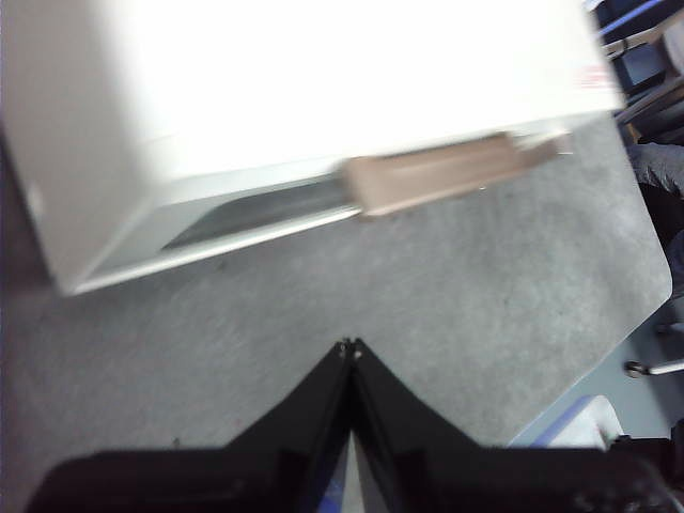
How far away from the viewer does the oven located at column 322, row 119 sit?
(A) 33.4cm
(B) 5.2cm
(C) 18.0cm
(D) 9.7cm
(C) 18.0cm
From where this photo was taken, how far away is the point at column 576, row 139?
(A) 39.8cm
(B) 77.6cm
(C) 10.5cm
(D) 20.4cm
(B) 77.6cm
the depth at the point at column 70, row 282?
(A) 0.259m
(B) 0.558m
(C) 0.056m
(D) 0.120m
(A) 0.259m
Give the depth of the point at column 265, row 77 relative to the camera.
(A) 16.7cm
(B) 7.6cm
(A) 16.7cm
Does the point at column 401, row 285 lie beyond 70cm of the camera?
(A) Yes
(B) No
(B) No
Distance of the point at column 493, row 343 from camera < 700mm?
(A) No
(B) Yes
(B) Yes
